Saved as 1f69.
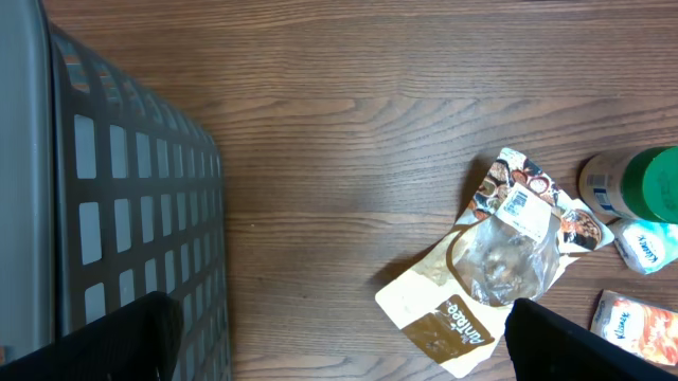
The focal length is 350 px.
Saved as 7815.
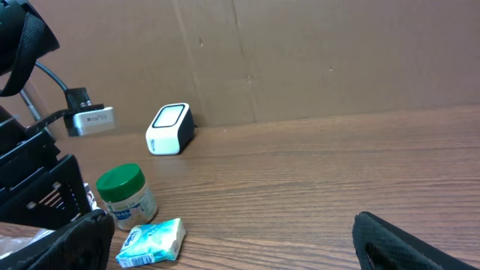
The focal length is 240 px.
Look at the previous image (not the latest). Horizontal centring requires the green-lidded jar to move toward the left.
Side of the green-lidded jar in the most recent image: left.
